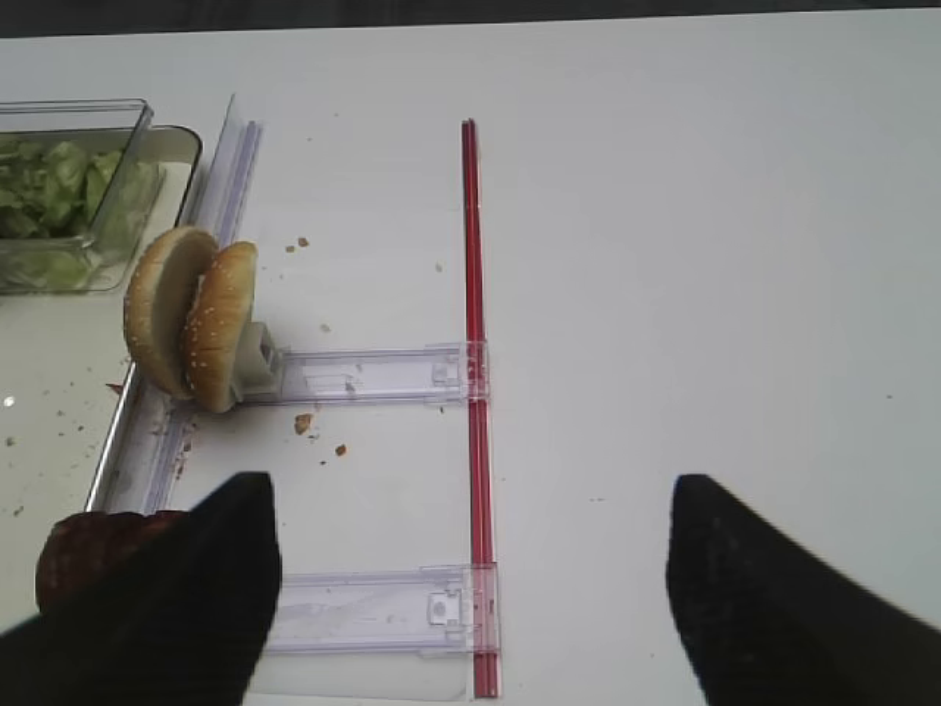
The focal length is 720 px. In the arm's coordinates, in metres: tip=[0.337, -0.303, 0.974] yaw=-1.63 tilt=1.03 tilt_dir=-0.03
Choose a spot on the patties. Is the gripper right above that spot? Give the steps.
Patties: pixel (90, 550)
Going straight down, the gripper lands: below the picture
Offset right in the picture ≈ -0.160 m
Offset up in the picture ≈ 0.060 m
Picture right, in the arm's axes = (cos(yaw), sin(yaw)) = (cos(-1.63), sin(-1.63)) = (-0.059, -0.998)
Picture up, in the arm's axes = (-sin(yaw), cos(yaw)) = (0.998, -0.059)
Move = offset right × picture right + offset up × picture up = -0.160 × (-0.059, -0.998) + 0.060 × (0.998, -0.059) = (0.069, 0.156) m
New position = tip + move = (0.337, -0.303) + (0.069, 0.156) = (0.406, -0.147) m
Distance to move = √(0.069² + 0.156²) = 0.171 m
Lined up (within 0.02 m)? 0.171 ≥ 0.02, so no
